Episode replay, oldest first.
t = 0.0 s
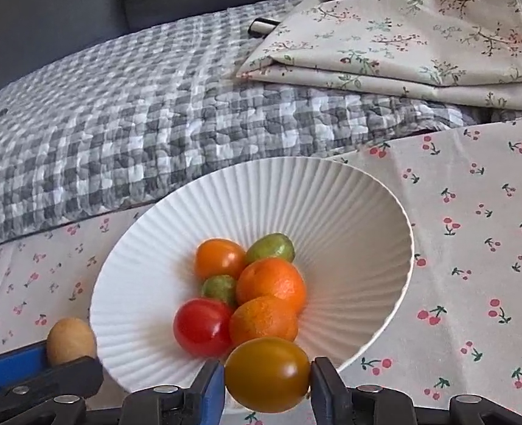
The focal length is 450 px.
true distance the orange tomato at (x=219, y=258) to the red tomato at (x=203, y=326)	2.7 inches
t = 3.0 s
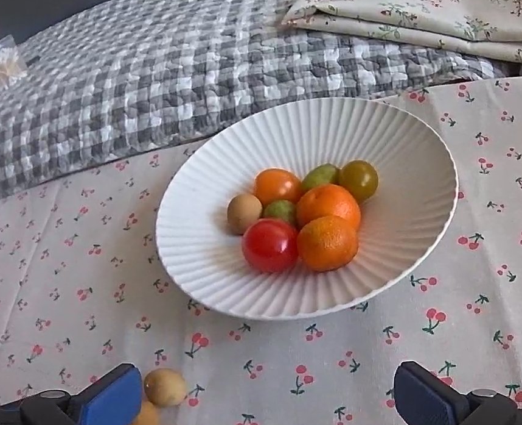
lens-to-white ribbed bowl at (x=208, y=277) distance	11.6 inches
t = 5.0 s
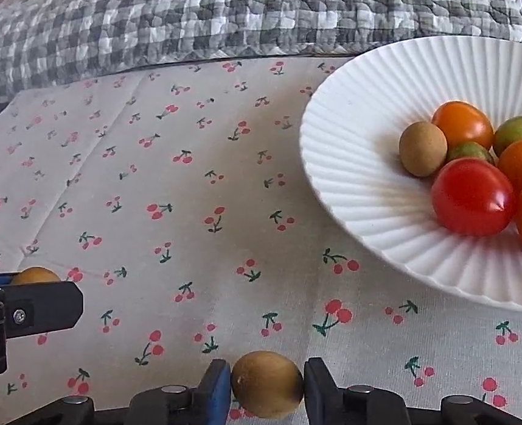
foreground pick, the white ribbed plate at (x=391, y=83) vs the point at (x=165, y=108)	the white ribbed plate at (x=391, y=83)
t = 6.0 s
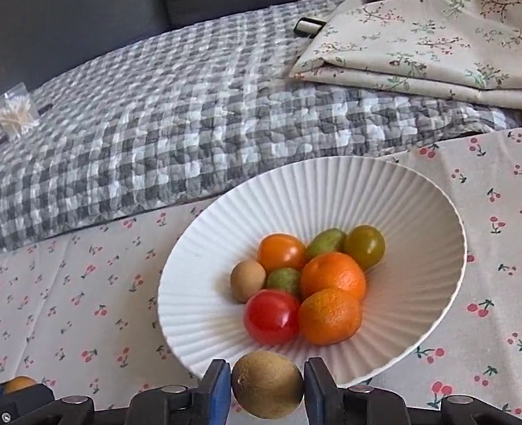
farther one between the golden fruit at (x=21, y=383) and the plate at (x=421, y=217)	the plate
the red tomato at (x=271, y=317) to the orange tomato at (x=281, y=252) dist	2.7 inches
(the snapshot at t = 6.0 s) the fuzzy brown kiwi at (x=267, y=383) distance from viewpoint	5.1 inches
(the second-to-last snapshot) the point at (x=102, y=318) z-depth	8.9 inches
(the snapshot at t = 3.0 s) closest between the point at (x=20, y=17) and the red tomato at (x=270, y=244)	the red tomato at (x=270, y=244)
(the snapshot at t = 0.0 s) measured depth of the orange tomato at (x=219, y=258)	12.2 inches
